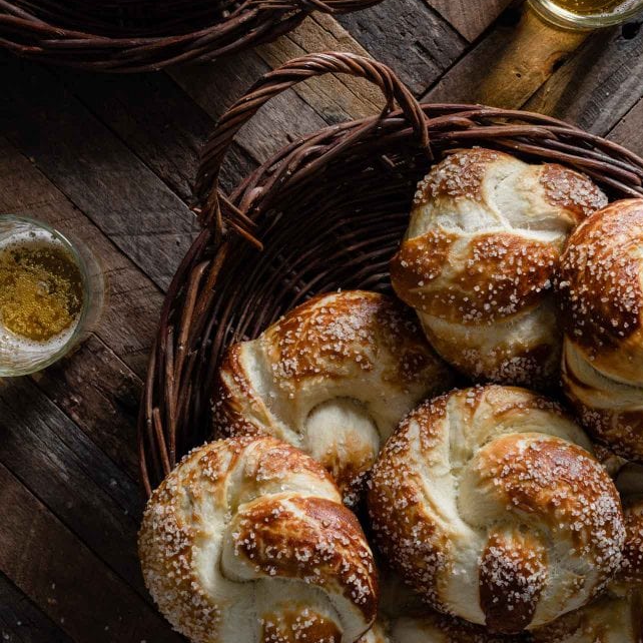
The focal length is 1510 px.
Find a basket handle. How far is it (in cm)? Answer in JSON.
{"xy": [259, 97], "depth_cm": 65.3}
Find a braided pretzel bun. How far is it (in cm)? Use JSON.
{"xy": [258, 561], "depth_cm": 64.7}
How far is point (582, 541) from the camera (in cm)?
64.7
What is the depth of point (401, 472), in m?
0.669
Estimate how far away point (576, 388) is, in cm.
67.0
